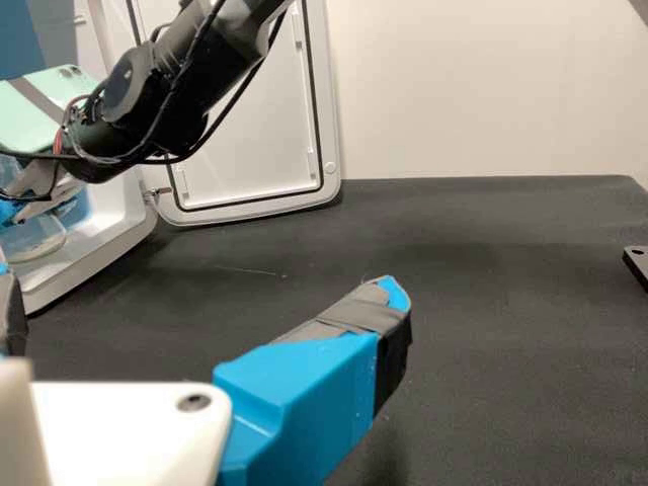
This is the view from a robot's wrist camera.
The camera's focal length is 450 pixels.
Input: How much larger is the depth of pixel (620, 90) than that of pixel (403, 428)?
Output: 38.8 centimetres
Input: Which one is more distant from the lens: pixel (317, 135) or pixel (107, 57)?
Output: pixel (317, 135)
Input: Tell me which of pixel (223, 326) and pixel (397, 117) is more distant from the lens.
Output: pixel (397, 117)
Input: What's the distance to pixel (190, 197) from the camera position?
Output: 64.3 centimetres
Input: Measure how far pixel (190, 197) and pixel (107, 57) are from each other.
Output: 19.7 centimetres
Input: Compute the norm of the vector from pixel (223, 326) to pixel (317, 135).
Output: 36.0 centimetres
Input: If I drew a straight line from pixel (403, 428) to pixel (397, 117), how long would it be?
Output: 56.7 centimetres
